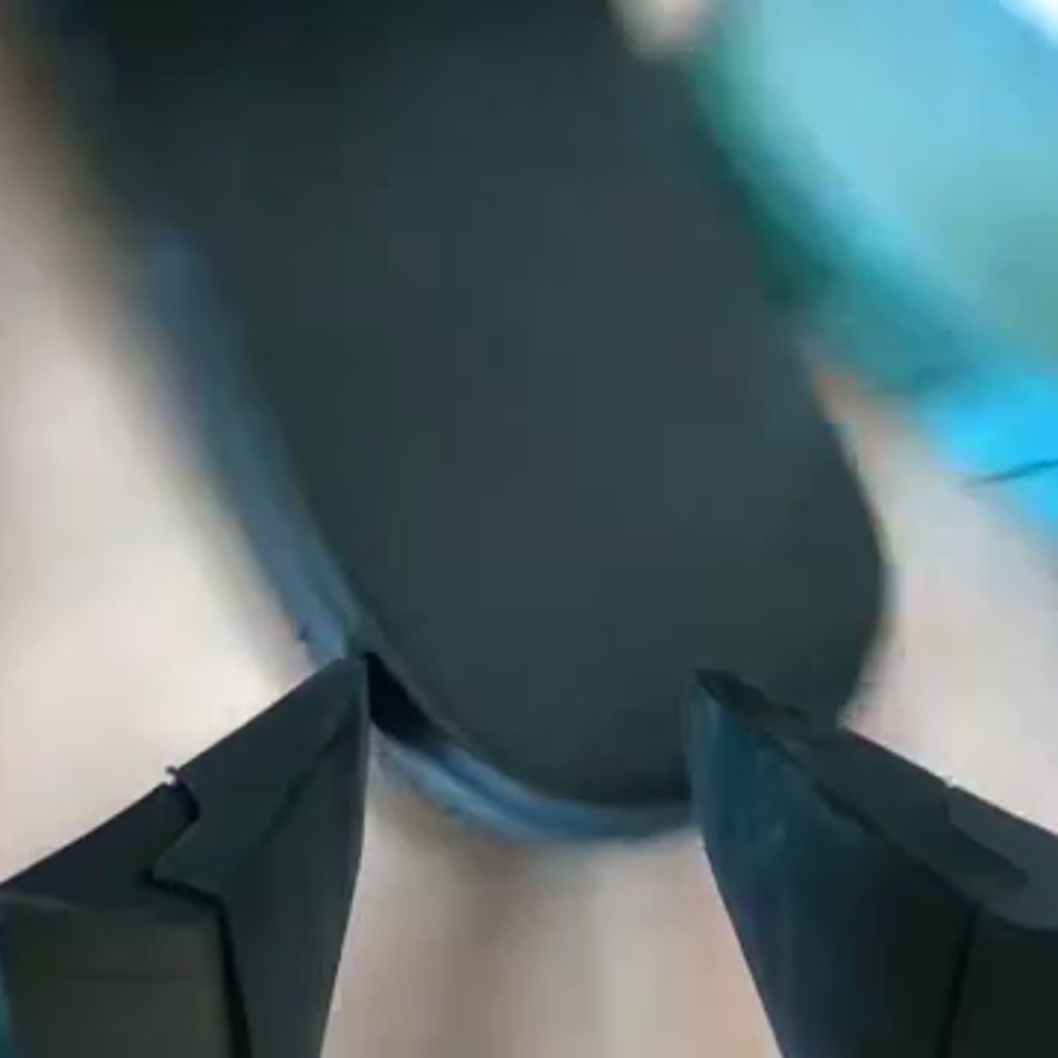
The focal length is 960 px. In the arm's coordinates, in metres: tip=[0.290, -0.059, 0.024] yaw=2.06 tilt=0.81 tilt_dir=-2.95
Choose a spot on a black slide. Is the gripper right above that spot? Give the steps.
Black slide: pixel (548, 498)
Going straight down, the gripper lands at: (527, 708)
Gap right in the image ≈ 0.003 m
Gap up in the image ≈ 0.028 m
Image right, in the arm's axes = (cos(yaw), sin(yaw)) = (cos(2.06), sin(2.06)) = (-0.470, 0.883)
Image up, in the arm's axes = (-sin(yaw), cos(yaw)) = (-0.883, -0.470)
Move = gap right × image right + gap up × image up = 0.003 × (-0.470, 0.883) + 0.028 × (-0.883, -0.470) = (-0.026, -0.011) m
New position = tip + move = (0.290, -0.059) + (-0.026, -0.011) = (0.264, -0.070) m
Length of the move = √((-0.026)² + (-0.011)²) = 0.028 m
Lined up (within 0.02 m)? 0.028 ≥ 0.02, so no
